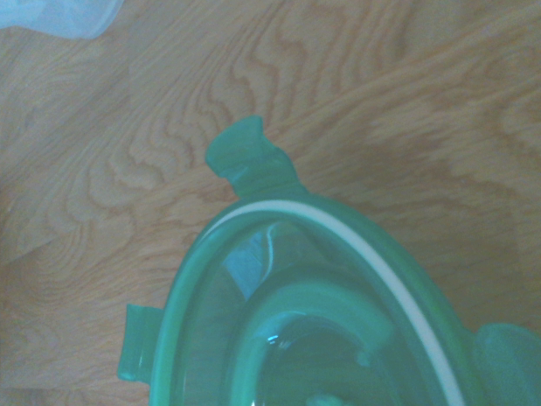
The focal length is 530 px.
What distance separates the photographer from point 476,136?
0.400ft

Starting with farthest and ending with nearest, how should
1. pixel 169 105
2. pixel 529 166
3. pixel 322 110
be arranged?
pixel 169 105 → pixel 322 110 → pixel 529 166

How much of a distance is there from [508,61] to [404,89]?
2.7 cm

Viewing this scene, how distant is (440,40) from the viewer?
0.130 meters

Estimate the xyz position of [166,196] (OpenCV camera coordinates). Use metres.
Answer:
(-0.043, -0.003, 0.220)

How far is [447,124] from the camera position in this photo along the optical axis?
0.127 metres

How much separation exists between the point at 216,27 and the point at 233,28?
11mm

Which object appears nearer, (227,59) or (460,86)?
(460,86)

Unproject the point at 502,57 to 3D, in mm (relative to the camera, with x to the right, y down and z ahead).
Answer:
(51, -32, 118)

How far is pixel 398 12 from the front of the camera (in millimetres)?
139

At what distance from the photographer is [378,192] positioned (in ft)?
0.464

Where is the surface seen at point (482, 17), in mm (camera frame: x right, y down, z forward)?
(49, -43, 122)

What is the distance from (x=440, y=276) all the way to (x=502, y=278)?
15 mm

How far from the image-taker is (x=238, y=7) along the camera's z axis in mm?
190

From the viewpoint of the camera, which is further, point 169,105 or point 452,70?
point 169,105

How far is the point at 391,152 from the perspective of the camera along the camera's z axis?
0.455ft

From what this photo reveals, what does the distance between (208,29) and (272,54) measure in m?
0.040

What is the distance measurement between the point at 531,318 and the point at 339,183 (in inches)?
2.38

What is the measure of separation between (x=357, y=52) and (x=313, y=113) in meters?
0.022

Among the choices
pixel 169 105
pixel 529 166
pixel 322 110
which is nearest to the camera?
pixel 529 166

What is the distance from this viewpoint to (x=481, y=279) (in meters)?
0.120

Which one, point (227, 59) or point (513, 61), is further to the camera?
point (227, 59)

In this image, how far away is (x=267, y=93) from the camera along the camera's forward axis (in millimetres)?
176
